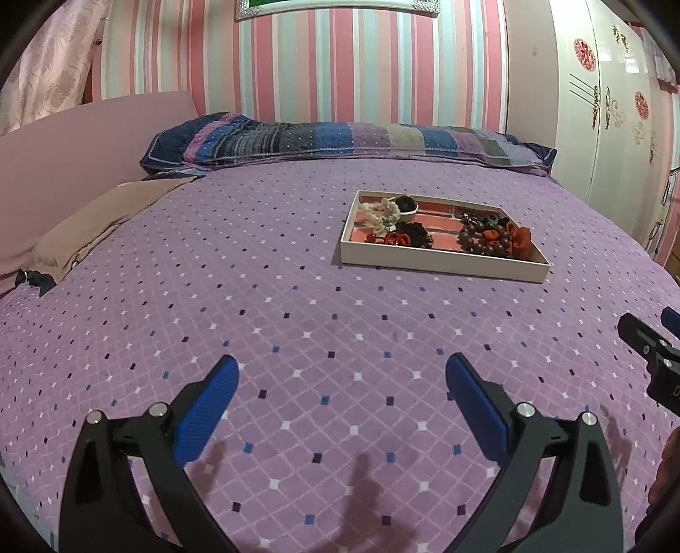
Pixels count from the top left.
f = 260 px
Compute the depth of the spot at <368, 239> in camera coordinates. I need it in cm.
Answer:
41.1 cm
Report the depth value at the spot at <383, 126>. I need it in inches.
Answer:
42.6 in
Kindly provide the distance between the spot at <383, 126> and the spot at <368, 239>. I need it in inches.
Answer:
37.6 in
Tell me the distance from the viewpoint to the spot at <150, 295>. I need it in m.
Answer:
0.307 m
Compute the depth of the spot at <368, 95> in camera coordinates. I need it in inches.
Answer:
55.0 in
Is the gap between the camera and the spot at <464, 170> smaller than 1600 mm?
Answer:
Yes
